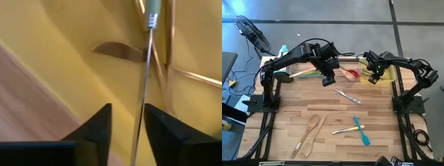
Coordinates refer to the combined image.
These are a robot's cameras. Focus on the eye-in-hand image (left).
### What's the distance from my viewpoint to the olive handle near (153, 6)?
12.8cm

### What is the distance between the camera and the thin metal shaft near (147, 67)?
15.2cm

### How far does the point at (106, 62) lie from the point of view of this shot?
14.9cm

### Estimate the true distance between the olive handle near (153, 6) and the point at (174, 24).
2.5cm

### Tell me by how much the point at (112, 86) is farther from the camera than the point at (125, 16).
2.6cm

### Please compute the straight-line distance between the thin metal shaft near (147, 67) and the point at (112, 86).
4.2cm

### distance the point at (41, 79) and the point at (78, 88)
3.8cm

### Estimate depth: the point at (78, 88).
15.9cm

